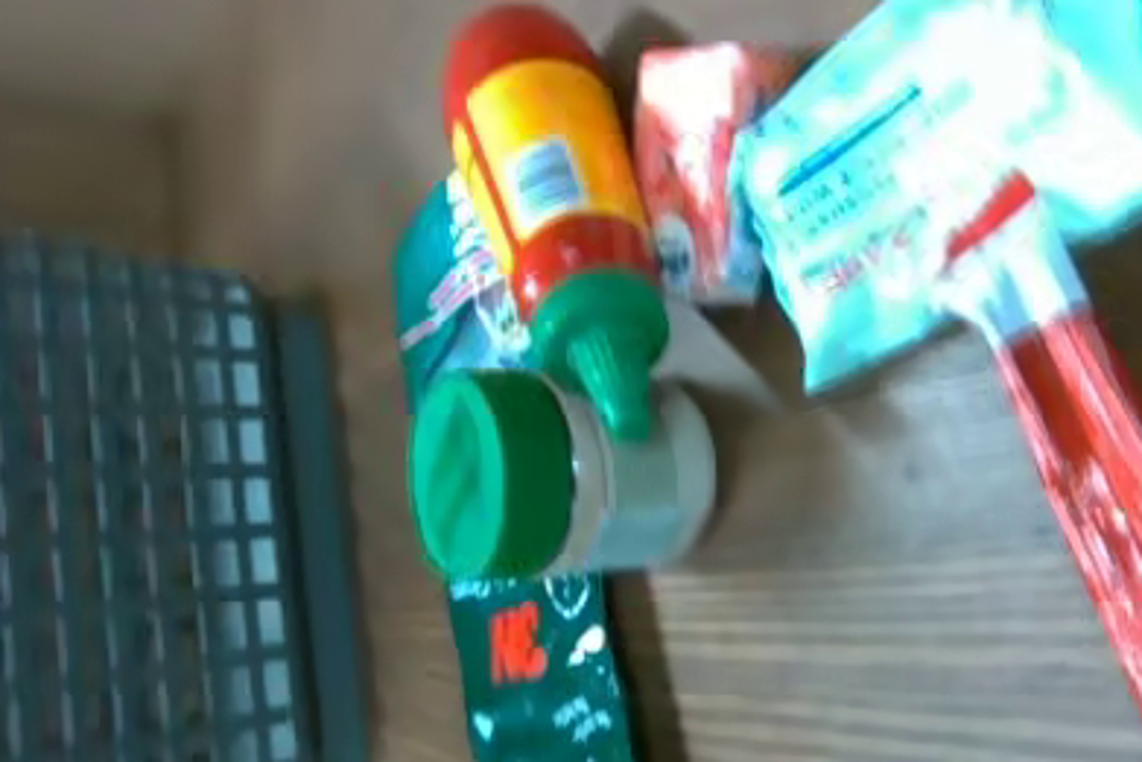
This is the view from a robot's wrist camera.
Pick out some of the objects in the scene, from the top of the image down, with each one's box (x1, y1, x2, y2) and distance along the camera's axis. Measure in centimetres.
- red yellow sauce bottle: [444, 3, 669, 438], 29.3 cm
- red snack packet: [634, 44, 797, 304], 28.3 cm
- jar with green lid: [409, 371, 716, 578], 27.2 cm

